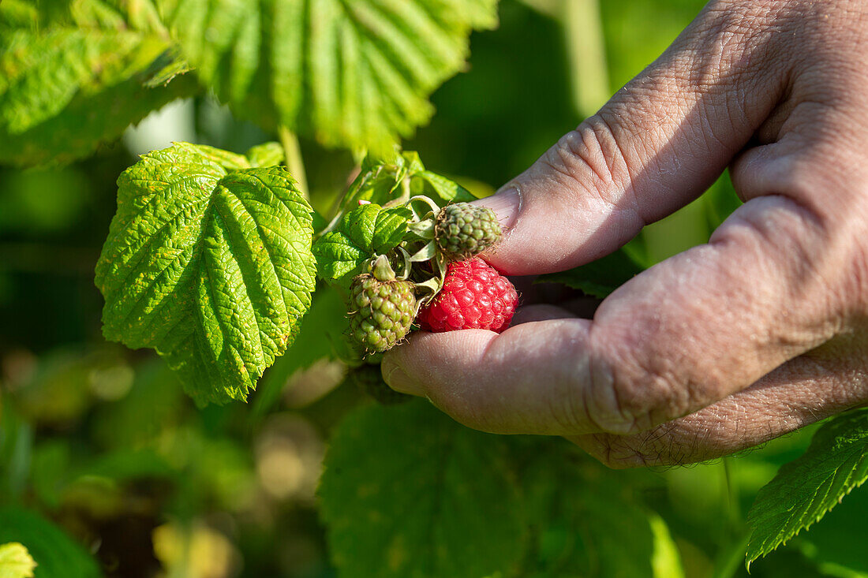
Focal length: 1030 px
1. Tell me which of the green stem seen at (293, 157) and the ripe red raspberry seen at (470, 300) sits nearer to the lens.
The ripe red raspberry.
2. In this picture, how far from the camera is the unripe green raspberry seen at (380, 311)? Round it.
Approx. 20 cm.
3. how long is the ripe red raspberry seen at (470, 300)
Round it.
Approx. 2 cm.
4. Planning a pinch grasp on the green leaf seen at (208, 266): how wide is it? Round it.
Approx. 4 cm.
5. Give me a length estimate for the raspberry cluster. Round it.
Approx. 3 cm.
6. Check whether the width of the unripe green raspberry seen at (380, 311) is under 3 cm. Return a boolean.
True
7. Camera-to-raspberry cluster range? Round it.
Approx. 21 cm.
8. Would a 3 cm slot accommodate the ripe red raspberry seen at (470, 300) widthwise? Return a boolean.
True
